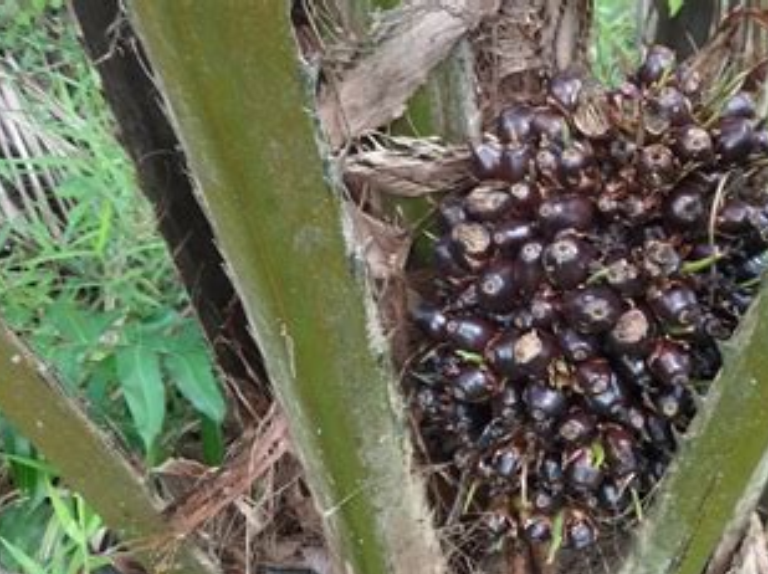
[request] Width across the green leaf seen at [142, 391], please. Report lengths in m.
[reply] 0.04 m
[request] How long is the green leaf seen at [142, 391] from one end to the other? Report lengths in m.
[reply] 0.09 m
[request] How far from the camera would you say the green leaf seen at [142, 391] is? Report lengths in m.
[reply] 1.65 m
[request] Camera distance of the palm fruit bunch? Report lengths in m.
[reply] 1.28 m
